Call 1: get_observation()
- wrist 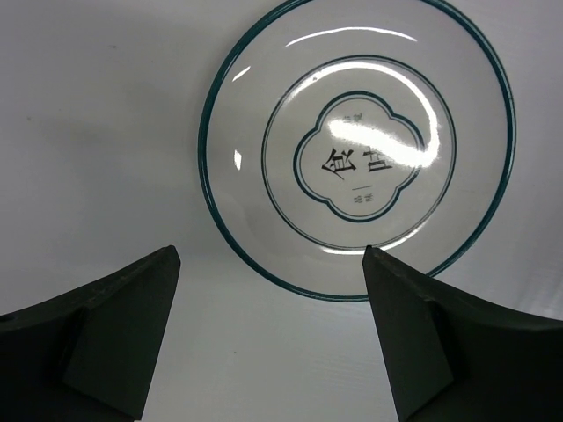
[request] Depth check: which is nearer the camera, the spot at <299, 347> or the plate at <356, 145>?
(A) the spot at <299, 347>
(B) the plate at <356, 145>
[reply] B
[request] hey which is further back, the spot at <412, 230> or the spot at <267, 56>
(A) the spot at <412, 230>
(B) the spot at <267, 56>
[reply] A
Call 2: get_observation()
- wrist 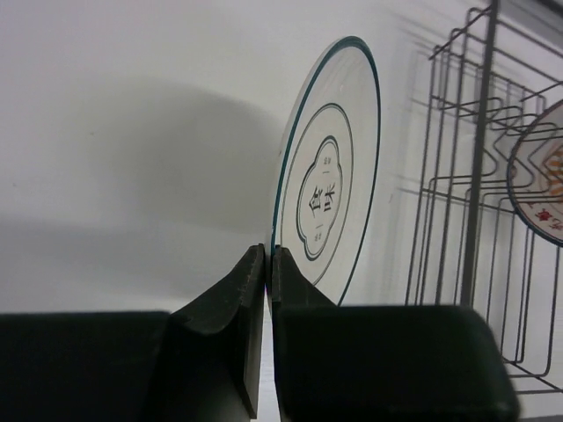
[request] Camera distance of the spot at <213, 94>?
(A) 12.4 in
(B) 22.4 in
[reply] A
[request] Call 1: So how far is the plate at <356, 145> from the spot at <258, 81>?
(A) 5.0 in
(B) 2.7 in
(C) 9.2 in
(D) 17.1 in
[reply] B
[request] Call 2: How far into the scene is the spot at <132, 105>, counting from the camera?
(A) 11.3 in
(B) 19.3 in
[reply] A
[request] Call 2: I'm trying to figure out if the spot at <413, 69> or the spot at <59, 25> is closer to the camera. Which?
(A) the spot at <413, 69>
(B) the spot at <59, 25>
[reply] B
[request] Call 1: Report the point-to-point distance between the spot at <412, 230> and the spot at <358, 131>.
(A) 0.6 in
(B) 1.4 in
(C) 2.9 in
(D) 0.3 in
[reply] C
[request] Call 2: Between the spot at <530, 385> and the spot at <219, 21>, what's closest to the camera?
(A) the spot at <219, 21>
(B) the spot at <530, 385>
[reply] A
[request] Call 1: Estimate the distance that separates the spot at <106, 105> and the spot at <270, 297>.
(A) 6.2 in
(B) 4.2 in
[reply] A
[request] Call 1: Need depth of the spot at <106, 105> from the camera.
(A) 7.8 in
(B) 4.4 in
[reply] A
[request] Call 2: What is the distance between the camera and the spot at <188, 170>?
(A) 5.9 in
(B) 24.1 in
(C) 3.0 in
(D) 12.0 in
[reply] D
